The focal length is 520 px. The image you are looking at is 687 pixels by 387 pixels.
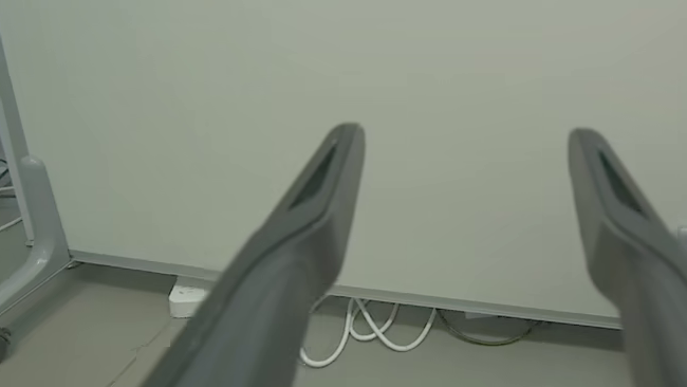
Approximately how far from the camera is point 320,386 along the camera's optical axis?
769 millimetres

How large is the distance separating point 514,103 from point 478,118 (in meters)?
0.05

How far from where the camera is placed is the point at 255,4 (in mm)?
645

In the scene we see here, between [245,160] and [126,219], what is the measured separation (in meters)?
0.24

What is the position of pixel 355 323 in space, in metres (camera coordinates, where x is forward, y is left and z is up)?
(0.861, -0.023, -0.200)

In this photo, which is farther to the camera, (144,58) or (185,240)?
(185,240)

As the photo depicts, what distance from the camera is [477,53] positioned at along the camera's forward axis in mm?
580

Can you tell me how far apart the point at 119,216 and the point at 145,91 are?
0.22m

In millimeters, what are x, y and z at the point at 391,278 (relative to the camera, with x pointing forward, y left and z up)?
(784, -72, -123)

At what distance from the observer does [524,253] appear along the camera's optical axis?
69.2 centimetres

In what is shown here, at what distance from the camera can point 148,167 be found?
823mm

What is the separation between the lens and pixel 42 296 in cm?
99.5

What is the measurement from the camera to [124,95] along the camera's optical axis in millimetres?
775

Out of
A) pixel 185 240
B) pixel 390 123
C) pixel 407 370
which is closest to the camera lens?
pixel 390 123

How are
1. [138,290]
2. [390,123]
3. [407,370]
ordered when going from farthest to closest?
1. [138,290]
2. [407,370]
3. [390,123]

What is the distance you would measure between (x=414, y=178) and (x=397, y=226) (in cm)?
8.2

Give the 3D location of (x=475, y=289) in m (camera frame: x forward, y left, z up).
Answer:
(0.747, -0.188, -0.139)

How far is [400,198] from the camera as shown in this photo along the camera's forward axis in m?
0.71

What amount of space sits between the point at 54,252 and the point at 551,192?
2.538 feet

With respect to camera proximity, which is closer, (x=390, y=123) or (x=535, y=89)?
(x=535, y=89)

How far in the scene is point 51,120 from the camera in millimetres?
839

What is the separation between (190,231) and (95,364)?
0.21 meters
